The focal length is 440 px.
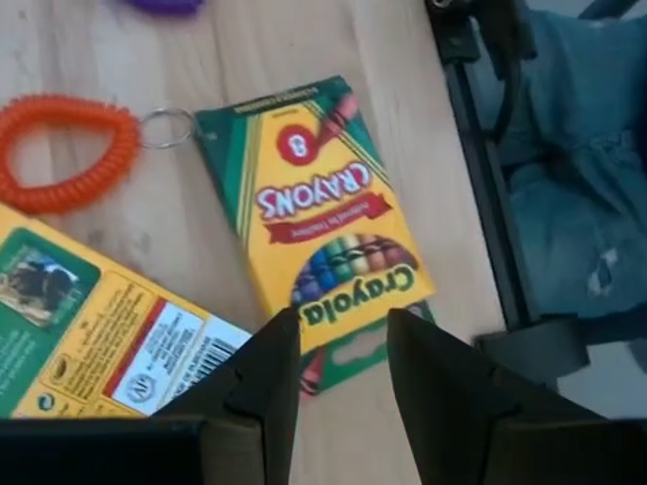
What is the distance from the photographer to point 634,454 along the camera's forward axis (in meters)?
0.038

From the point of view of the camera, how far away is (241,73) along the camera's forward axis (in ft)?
0.633

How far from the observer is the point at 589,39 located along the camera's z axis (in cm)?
52.3

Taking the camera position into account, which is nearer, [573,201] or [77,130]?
[77,130]

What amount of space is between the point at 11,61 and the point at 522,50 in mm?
215

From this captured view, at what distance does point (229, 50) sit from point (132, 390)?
0.480ft

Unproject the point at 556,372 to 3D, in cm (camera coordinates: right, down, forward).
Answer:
(10.7, 6.0, 20.4)

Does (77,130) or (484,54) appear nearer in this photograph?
(77,130)

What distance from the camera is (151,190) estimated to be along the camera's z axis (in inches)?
6.75

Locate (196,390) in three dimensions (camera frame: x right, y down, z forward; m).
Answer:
(-0.019, 0.022, 0.065)

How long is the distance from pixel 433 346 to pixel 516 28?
175 mm

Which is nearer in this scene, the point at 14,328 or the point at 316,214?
the point at 14,328

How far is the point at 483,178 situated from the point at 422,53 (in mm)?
71

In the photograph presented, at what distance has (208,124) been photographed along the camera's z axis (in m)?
0.172

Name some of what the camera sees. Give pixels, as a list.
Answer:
- orange coil band [57, 150]

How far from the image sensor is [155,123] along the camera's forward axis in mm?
177

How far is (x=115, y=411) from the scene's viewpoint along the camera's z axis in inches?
5.67

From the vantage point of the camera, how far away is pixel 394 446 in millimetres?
183
